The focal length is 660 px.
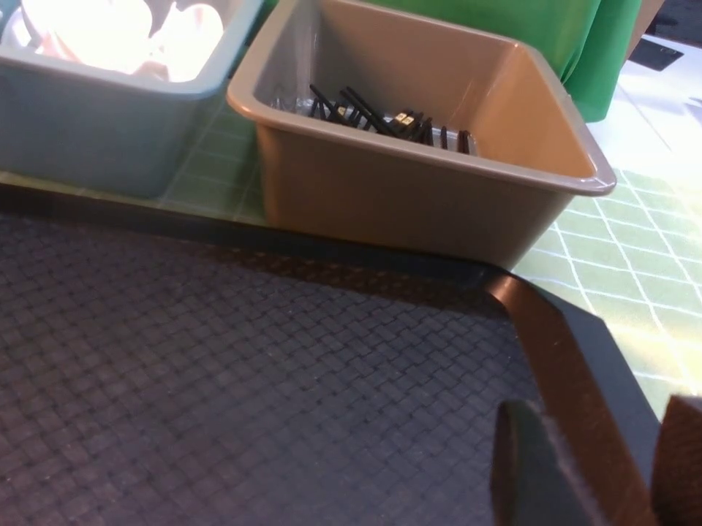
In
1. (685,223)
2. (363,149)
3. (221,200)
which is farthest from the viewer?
(685,223)

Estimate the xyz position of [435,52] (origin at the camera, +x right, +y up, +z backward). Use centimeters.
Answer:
(7.6, 19.0, -60.2)

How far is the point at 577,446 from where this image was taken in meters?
0.315

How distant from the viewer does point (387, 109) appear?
0.630 meters

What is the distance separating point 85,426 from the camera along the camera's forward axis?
0.278 metres

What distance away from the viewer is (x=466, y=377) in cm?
35.2

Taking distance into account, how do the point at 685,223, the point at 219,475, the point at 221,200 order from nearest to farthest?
the point at 219,475, the point at 221,200, the point at 685,223

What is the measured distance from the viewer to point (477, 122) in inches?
24.76

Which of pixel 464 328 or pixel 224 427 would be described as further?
pixel 464 328

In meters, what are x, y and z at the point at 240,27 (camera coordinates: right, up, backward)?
(-0.076, 0.163, -0.465)

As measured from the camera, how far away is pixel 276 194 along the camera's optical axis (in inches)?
15.94

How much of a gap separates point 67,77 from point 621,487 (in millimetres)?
334

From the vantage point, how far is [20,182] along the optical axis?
0.424 m

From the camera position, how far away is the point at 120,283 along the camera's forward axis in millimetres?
358

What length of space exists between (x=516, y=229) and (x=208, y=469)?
0.232m

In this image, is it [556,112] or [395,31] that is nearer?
[556,112]

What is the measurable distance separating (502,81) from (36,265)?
1.403ft

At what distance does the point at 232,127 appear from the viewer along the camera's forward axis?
565mm

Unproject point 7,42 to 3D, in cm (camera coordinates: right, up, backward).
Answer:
(-25.7, 16.5, -50.7)

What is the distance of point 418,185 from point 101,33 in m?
0.256

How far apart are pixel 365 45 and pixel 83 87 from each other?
304 mm

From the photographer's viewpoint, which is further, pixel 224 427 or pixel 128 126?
pixel 128 126

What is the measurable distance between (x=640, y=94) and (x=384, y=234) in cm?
66.6
